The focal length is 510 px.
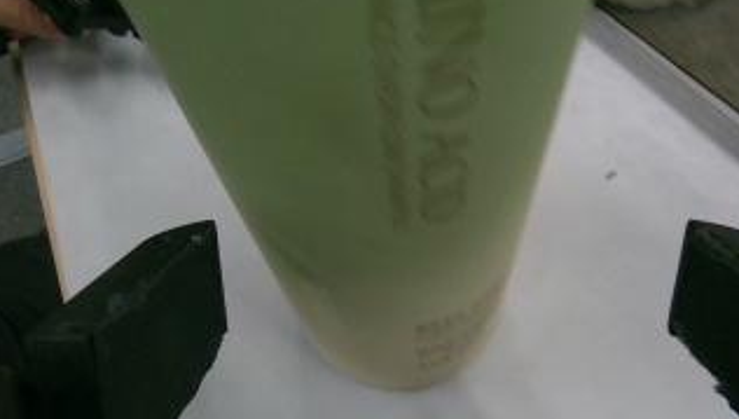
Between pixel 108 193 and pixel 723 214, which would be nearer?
pixel 723 214

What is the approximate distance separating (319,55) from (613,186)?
0.639ft

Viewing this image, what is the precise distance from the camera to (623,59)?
26.2 centimetres

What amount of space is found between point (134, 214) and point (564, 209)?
0.634ft

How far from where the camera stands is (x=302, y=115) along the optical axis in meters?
0.070

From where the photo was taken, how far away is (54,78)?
0.984 ft

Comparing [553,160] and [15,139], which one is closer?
[553,160]

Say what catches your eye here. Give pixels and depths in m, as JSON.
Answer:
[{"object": "green bottle", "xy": [375, 143], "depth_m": 0.074}]

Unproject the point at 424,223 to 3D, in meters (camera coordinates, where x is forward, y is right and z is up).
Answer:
(0.091, 0.010, -0.003)

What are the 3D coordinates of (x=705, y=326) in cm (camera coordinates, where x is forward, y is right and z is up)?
(7.9, 5.5, -1.9)

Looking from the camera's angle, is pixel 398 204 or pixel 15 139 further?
pixel 15 139

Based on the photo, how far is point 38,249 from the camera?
326 millimetres

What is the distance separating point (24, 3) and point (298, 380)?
235mm

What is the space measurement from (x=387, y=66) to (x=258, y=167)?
30mm

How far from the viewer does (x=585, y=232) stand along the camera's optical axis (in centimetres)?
20.8

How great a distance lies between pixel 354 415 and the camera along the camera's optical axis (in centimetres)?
17.9

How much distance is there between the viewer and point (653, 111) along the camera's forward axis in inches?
9.46

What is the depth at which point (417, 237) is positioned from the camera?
3.73 inches
